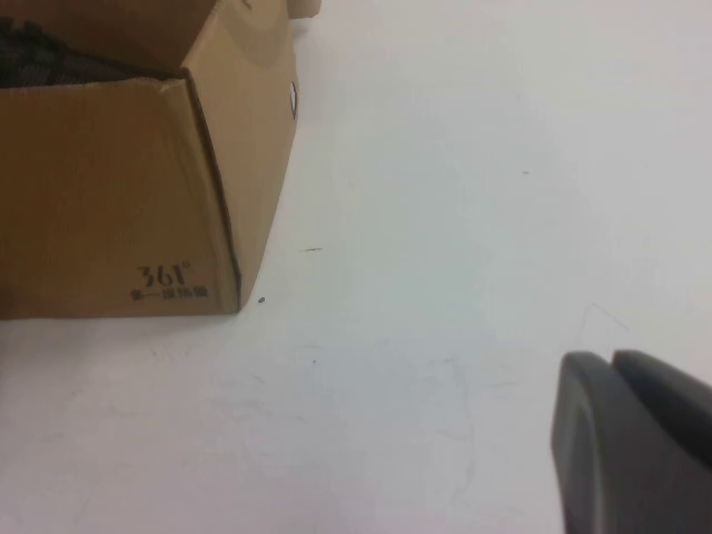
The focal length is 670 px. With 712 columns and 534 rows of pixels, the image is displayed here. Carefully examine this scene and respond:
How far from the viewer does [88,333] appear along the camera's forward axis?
1.086 ft

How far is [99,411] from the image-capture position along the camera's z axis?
29.3 centimetres

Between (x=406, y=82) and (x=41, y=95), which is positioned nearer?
(x=41, y=95)

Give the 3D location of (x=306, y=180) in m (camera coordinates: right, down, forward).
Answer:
(-0.025, -0.060, 0.423)

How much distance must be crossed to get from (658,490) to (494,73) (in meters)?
0.485

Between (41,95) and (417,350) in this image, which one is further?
(417,350)

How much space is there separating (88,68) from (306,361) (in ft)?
0.766

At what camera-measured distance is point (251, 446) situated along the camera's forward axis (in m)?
0.272

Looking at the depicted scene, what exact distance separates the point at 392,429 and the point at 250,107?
6.89 inches

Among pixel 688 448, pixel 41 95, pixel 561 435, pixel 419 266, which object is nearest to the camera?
pixel 688 448

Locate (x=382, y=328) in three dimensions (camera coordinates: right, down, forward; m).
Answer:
(0.017, 0.026, 0.317)

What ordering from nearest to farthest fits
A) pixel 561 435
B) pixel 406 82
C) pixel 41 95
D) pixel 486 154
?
1. pixel 561 435
2. pixel 41 95
3. pixel 486 154
4. pixel 406 82

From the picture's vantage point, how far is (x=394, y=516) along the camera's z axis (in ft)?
0.798

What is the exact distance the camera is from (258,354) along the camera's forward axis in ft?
1.020

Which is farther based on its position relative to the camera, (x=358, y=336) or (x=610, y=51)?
(x=610, y=51)

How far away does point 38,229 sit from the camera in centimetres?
30.1

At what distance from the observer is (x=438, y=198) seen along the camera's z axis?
0.397 meters

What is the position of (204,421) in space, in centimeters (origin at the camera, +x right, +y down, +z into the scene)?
(-6.0, 6.2, 28.3)

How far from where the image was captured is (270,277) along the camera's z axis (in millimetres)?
352

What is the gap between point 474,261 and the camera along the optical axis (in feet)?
1.144

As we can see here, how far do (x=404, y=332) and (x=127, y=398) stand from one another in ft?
0.420

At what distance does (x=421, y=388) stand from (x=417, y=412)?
0.013 m

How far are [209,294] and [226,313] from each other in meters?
0.014
